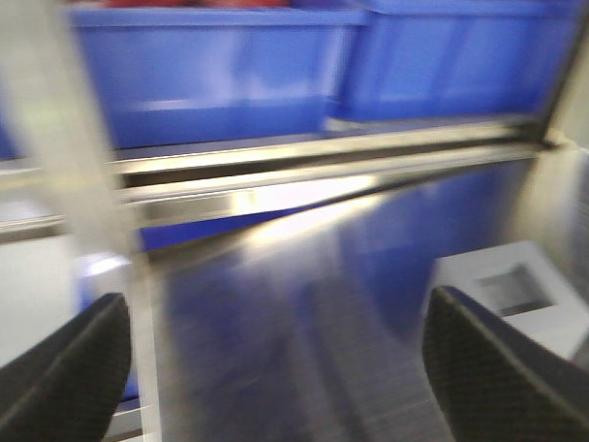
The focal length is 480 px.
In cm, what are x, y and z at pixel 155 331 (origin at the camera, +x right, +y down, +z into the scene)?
(-13.8, 11.0, 47.8)

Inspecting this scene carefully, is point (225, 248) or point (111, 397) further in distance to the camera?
point (225, 248)

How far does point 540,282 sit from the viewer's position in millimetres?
421

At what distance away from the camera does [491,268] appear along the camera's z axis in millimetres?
437

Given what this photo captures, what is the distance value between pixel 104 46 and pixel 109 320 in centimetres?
47.1

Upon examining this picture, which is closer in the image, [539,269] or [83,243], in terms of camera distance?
[539,269]

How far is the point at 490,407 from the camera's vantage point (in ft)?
0.326

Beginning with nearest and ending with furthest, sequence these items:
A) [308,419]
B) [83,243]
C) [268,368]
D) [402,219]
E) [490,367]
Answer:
[490,367], [308,419], [268,368], [83,243], [402,219]

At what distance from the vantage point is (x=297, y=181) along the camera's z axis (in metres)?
0.593

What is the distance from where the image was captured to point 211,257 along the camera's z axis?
1.809ft

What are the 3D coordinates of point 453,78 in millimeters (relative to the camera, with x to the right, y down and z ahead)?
(222, -198, 671)

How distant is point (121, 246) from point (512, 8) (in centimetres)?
55.9

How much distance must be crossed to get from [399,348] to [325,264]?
0.410ft

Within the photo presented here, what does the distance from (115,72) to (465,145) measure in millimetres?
476

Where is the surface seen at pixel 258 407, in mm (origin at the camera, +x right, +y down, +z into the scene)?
(-31, 160, 419)

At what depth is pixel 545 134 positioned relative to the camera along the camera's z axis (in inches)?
26.47

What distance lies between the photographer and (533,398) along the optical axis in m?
0.085

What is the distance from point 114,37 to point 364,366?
0.417m

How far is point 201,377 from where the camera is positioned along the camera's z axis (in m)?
0.440

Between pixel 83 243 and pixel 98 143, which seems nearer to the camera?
pixel 98 143

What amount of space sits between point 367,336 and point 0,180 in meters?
0.414

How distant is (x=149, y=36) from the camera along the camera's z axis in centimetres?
50.8

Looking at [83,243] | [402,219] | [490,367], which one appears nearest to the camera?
[490,367]
